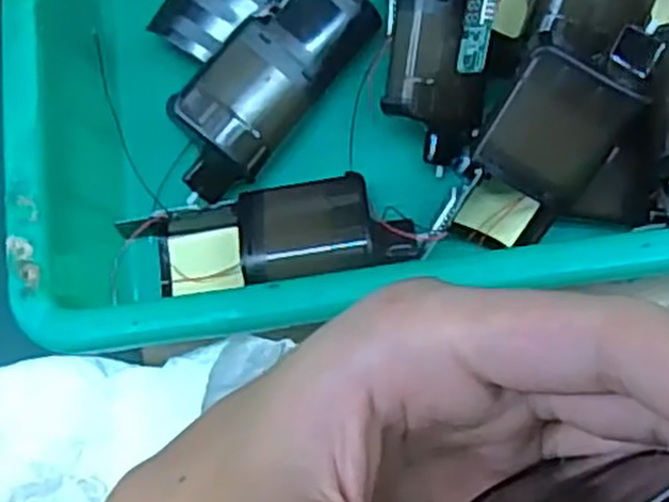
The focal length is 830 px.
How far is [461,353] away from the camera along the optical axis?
0.149 m

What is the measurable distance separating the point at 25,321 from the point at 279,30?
4.86 inches

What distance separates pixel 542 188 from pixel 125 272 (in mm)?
142

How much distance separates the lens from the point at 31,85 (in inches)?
9.99

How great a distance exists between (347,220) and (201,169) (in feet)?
0.179

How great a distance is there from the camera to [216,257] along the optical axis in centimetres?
30.0

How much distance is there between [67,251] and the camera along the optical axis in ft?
0.839

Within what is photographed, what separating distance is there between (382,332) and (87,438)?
16.1cm

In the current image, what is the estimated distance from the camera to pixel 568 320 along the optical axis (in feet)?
0.456

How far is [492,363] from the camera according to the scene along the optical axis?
0.148 metres

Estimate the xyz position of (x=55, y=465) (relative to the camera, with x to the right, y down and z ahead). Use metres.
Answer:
(-0.089, 0.069, 0.280)

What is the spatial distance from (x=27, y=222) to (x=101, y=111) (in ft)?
0.203

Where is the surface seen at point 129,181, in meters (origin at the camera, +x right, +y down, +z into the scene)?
(-0.072, -0.025, 0.302)

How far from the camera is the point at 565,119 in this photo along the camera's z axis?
23.7cm

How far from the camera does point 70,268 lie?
0.256 metres

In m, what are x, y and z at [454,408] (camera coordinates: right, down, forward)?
(0.023, 0.030, 0.158)

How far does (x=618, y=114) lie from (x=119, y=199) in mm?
168

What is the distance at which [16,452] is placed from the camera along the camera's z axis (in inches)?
11.03
